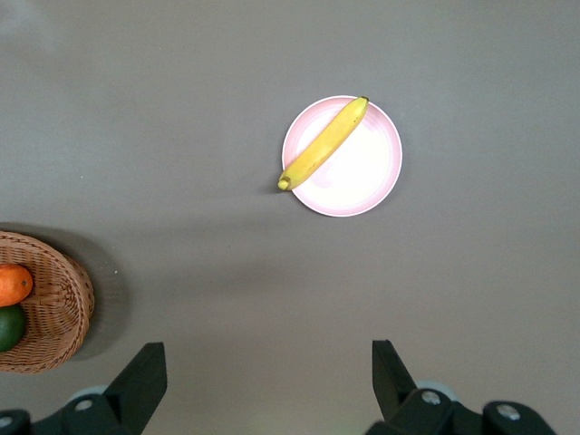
What's the fingertip-to-target distance if the target is the banana? Spell it out.

forty-four centimetres

